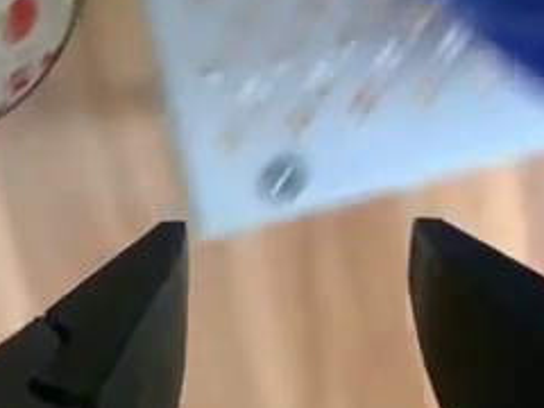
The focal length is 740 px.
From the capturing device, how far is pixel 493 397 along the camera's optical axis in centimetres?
8.2

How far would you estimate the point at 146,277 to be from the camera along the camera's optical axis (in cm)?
8.4

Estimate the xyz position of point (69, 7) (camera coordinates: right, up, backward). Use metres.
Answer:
(-0.079, 0.076, -0.275)

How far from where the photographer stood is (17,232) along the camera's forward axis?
0.299 m

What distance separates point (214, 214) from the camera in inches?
6.72

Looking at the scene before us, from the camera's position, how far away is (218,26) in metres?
0.158

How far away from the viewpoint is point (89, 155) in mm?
296

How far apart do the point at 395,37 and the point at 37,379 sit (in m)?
0.128

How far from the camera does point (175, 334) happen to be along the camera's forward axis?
0.093m

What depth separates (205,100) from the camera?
162 millimetres

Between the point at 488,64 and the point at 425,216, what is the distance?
0.169 m

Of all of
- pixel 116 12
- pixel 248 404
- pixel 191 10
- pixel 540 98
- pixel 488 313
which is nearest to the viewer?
pixel 488 313

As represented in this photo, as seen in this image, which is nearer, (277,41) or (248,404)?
(277,41)

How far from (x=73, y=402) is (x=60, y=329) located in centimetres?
1.4

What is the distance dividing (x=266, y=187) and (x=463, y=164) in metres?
0.050

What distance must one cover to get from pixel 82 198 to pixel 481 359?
0.789 feet

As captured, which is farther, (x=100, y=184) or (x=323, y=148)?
(x=100, y=184)

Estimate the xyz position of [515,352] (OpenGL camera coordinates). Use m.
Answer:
(0.024, -0.015, -0.076)

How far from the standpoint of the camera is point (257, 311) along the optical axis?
33.4cm

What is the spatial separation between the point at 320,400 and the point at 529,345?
29.2 centimetres

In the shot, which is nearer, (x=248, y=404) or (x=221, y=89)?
(x=221, y=89)

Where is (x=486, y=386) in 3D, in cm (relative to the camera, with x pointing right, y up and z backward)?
(2.3, -2.0, -8.4)

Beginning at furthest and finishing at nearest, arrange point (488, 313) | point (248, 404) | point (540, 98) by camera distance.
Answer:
point (248, 404), point (540, 98), point (488, 313)
